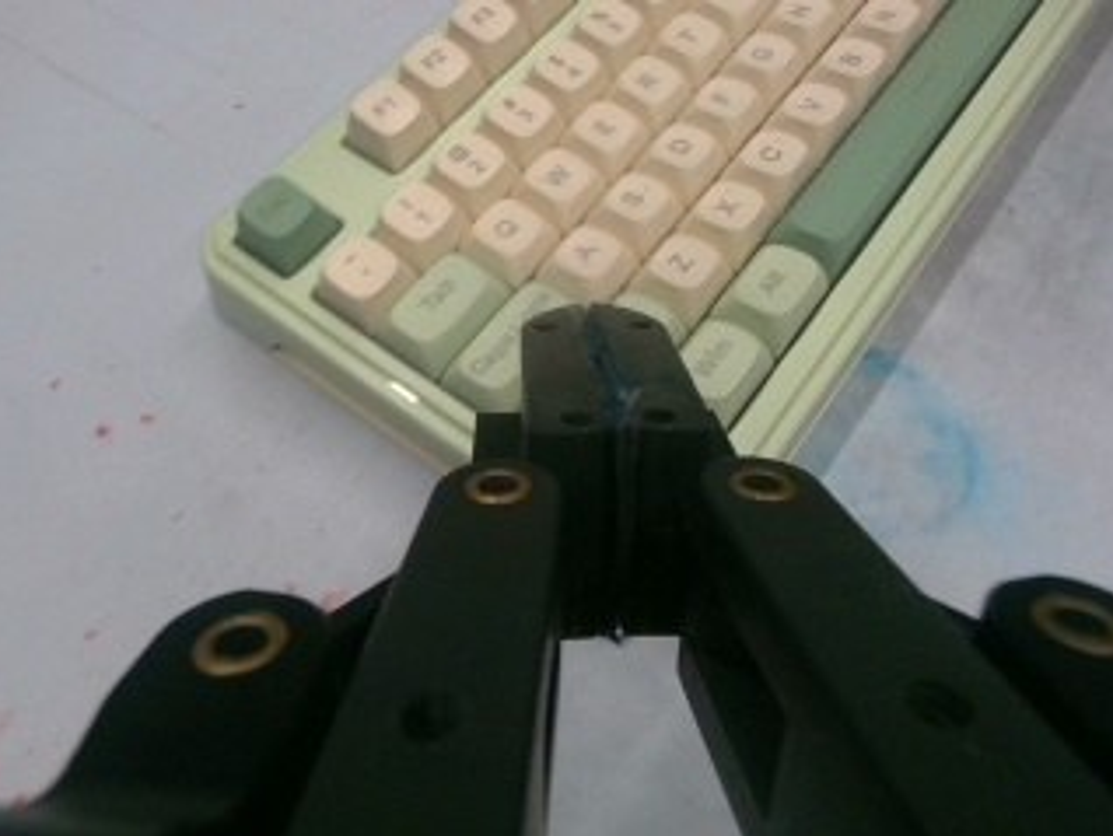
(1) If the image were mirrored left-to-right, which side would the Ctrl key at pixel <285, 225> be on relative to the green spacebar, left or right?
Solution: right
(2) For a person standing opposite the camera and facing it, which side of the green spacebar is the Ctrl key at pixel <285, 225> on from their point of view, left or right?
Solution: right
